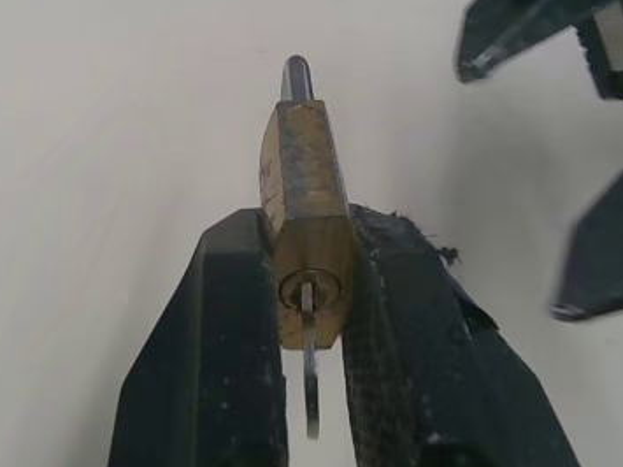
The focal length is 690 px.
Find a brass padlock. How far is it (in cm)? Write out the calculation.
Position in the image: (306, 202)
Edges: (272, 250), (356, 238)
Size in the image = sqrt((356 - 272)**2 + (250 - 238)**2) = 85 px
True size ~ 1.1 cm
Distance = focal length * true size / size in the image = 690 * 1.1 / 85 = 8.9 cm
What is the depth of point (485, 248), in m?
0.260
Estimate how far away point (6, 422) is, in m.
0.186
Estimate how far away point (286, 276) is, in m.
0.089
